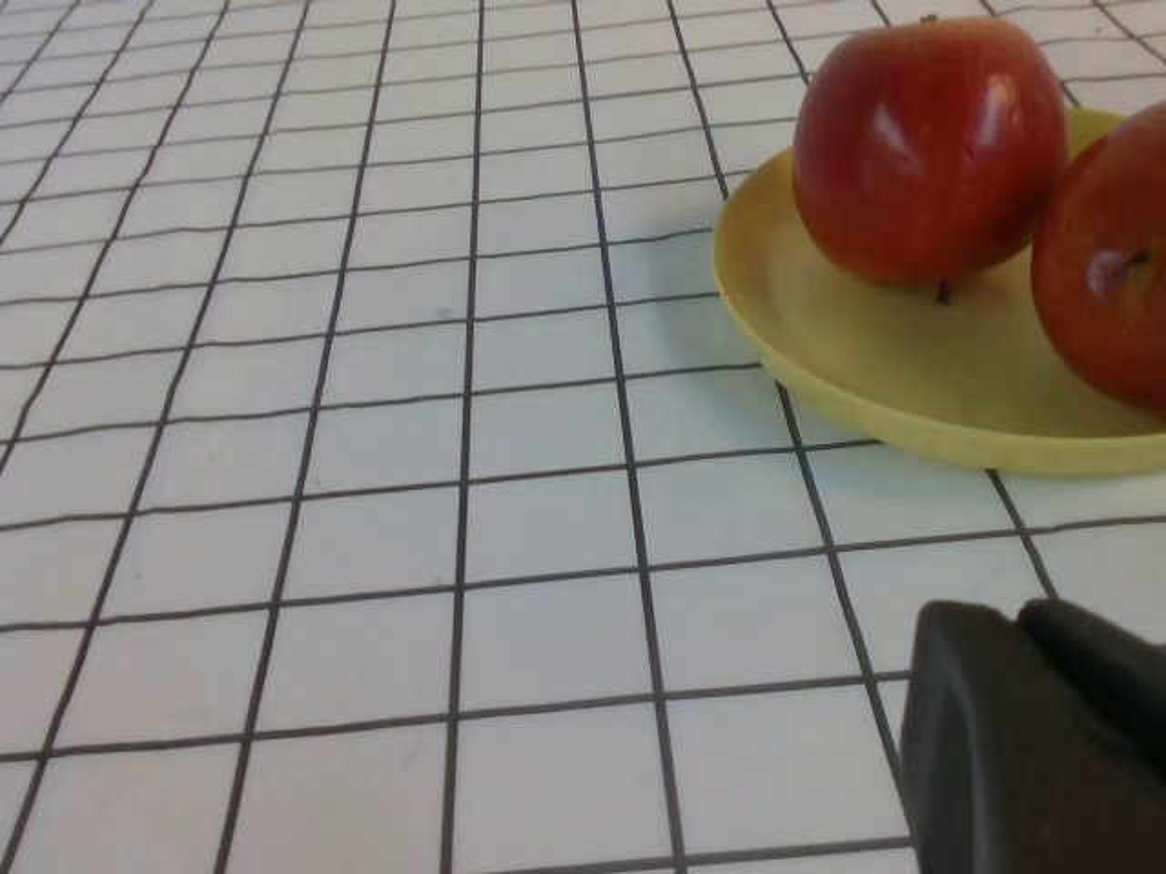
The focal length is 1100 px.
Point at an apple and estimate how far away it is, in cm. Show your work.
Pixel: (930, 135)
Endpoints: (793, 150), (1066, 150)
Size in pixels = 1066 - 793 = 273 px
Physical size ~ 7.4 cm
Depth = focal length * physical size / size in pixels = 1100 * 7.4 / 273 = 29.8 cm
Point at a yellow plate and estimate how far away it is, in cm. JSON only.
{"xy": [961, 383], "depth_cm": 31.9}
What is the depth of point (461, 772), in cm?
24.7
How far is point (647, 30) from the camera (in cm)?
53.5
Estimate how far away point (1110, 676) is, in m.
0.092
